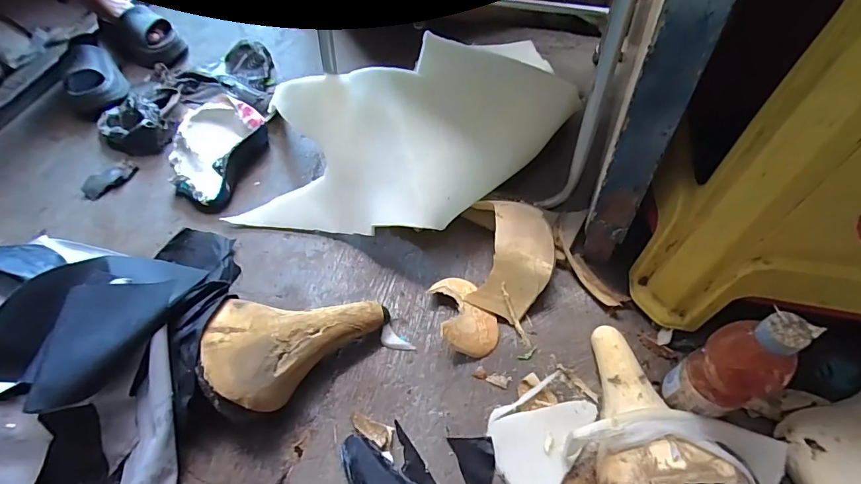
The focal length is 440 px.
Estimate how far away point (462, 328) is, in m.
0.584
